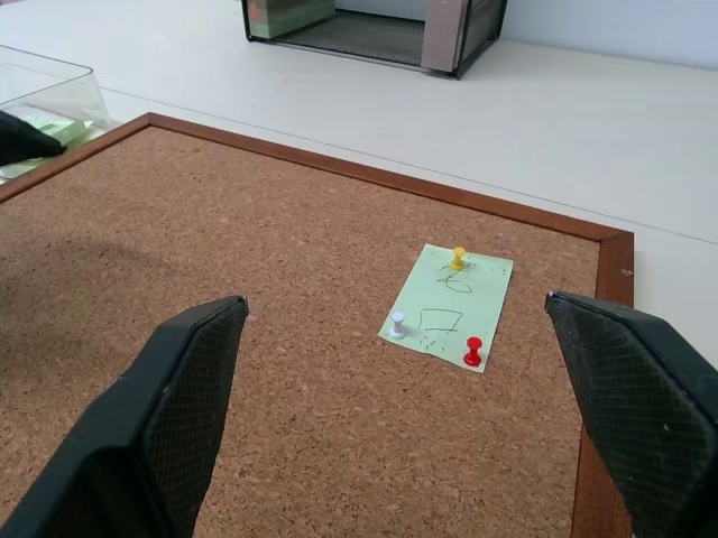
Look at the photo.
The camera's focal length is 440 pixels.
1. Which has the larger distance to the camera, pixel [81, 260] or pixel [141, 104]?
Pixel [141, 104]
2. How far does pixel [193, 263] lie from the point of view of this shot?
24.3 cm
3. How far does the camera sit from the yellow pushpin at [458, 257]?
24.1 cm
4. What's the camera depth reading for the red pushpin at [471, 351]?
19.2 cm
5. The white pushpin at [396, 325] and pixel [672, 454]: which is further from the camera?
The white pushpin at [396, 325]
